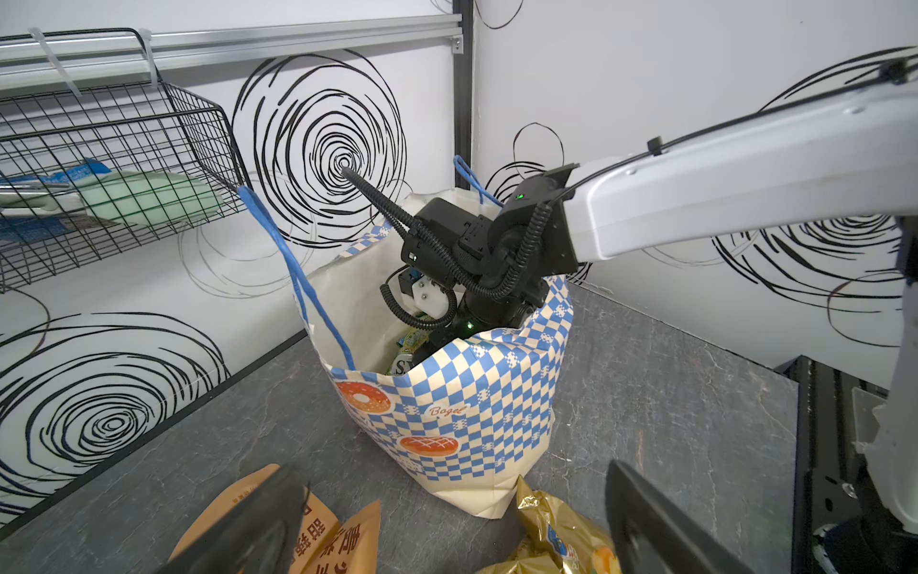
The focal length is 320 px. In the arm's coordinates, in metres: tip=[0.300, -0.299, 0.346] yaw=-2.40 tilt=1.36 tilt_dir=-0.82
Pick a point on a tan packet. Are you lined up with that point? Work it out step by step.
Tan packet: pixel (349, 555)
Where the gripper would land if it went straight down: below the image
Gap right in the image: about -0.106 m
Gap up in the image: about 0.051 m
Image right, in the arm's axes = (cos(yaw), sin(yaw)) = (cos(-2.40), sin(-2.40)) = (-0.737, -0.675)
Image up, in the arm's axes = (-sin(yaw), cos(yaw)) = (0.675, -0.737)
Move = gap right * image right + gap up * image up = -0.106 * (-0.737, -0.675) + 0.051 * (0.675, -0.737) = (0.113, 0.034) m
New position = tip + move = (0.300, -0.299) + (0.113, 0.034) = (0.413, -0.265) m
Length of the move = sqrt(0.113^2 + 0.034^2) = 0.118 m
Lined up (within 0.02 m)? 0.118 >= 0.02, so no
